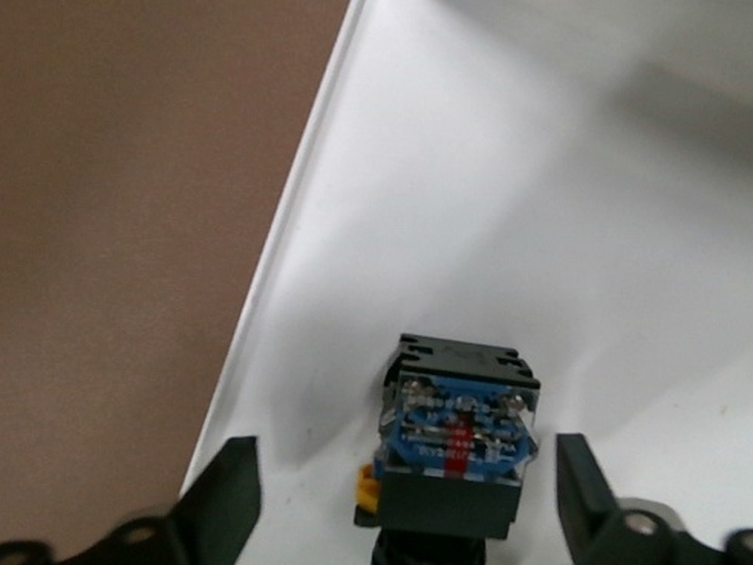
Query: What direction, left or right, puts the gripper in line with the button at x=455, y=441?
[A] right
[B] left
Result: A
